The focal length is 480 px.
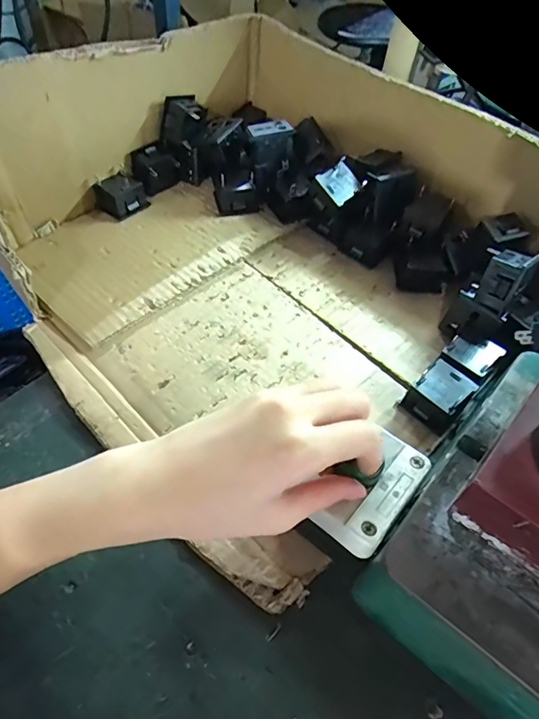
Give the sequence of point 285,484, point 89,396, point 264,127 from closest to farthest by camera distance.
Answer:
point 285,484, point 89,396, point 264,127

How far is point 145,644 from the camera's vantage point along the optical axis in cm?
25.3

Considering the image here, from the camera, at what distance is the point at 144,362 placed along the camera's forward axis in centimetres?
36.1

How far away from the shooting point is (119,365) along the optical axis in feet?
1.17

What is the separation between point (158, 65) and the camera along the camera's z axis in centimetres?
44.5

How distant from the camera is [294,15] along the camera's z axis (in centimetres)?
213.8

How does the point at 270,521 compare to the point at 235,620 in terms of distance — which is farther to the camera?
the point at 235,620

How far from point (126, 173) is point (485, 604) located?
46.4 centimetres

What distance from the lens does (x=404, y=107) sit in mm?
450

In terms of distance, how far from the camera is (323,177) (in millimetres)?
428

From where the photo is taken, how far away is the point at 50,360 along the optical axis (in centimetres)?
35.6

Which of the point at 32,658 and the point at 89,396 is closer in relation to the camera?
the point at 32,658

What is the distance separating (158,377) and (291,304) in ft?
0.44

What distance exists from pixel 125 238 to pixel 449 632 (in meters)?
0.39

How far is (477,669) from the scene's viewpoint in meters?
0.22

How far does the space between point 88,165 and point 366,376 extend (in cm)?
32.3

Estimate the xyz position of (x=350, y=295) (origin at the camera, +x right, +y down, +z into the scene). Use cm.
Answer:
(7.1, -5.5, 42.6)

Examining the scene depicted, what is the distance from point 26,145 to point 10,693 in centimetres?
38.8

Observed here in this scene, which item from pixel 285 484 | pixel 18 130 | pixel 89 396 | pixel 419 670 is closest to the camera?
pixel 285 484

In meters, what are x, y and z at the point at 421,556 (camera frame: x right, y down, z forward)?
(0.075, 0.097, 0.233)

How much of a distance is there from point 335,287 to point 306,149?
0.541ft

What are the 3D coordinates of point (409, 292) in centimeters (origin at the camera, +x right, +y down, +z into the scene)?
(12.5, -6.0, 43.6)

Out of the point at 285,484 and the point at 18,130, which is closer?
the point at 285,484
